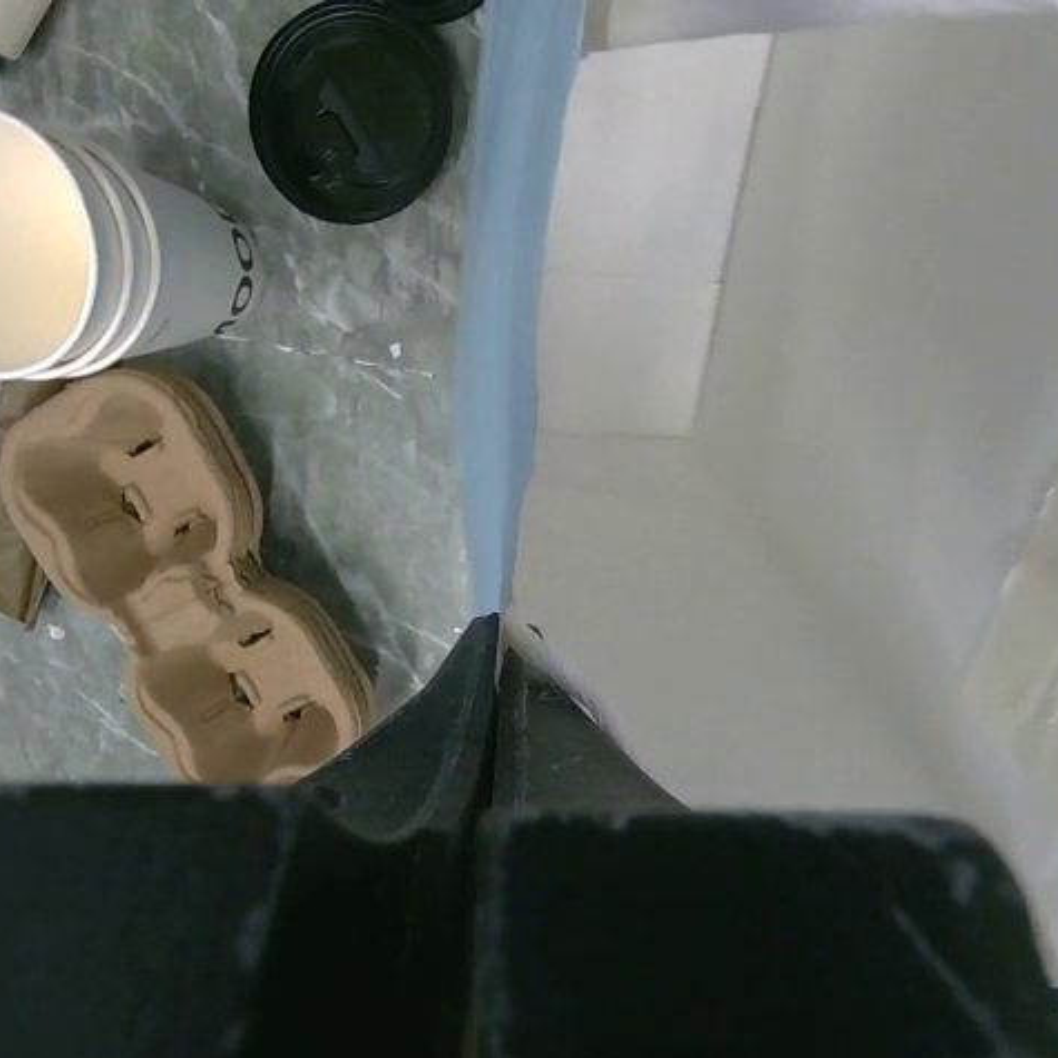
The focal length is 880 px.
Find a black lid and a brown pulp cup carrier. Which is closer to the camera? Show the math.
Black lid: at (357, 83), depth ≈ 38.4 cm
Brown pulp cup carrier: at (134, 502), depth ≈ 43.0 cm
Depths: 38.4 < 43.0
Closer: black lid
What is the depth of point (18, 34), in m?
0.392
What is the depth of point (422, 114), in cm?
38.4
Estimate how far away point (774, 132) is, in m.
0.306
